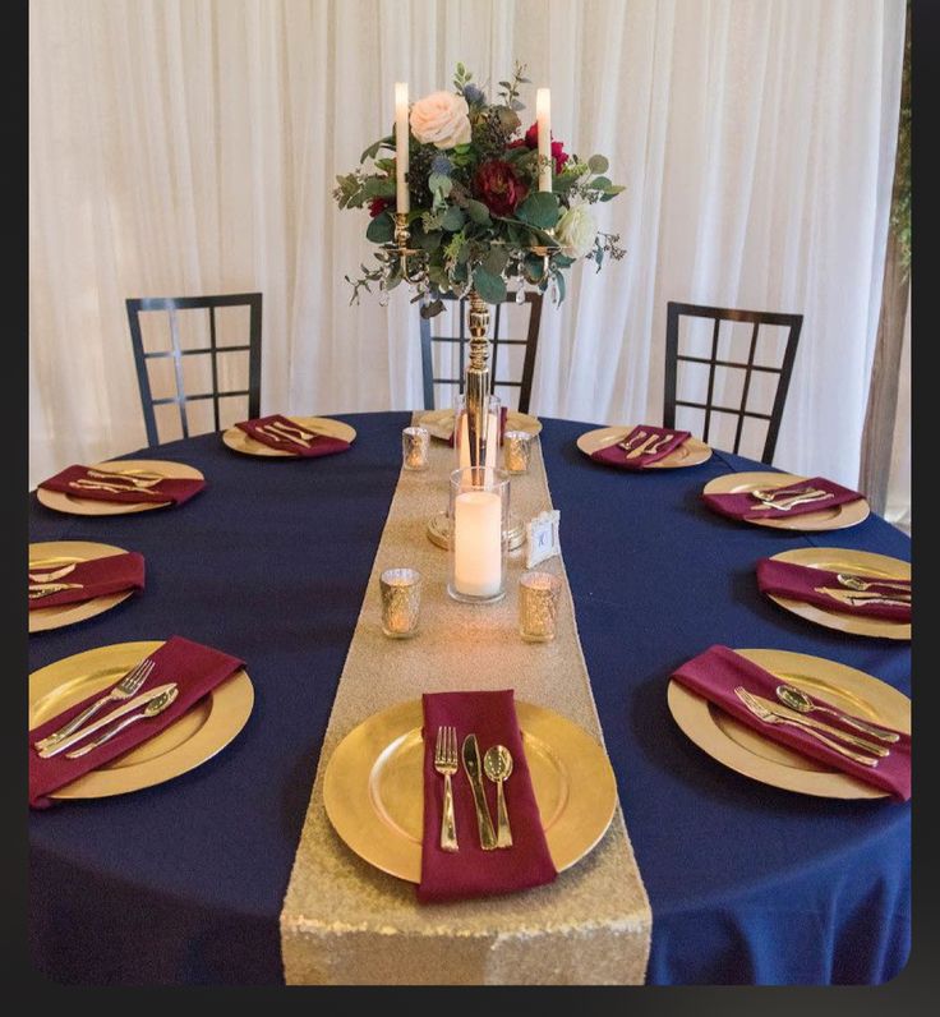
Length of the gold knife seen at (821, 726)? 19 cm end to end.
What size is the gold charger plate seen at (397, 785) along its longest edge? Around 34 cm long.
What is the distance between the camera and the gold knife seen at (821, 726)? 185 cm.
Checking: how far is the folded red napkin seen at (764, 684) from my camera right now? Roughly 193 cm.
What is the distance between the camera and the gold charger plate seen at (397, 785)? Approximately 174 cm.
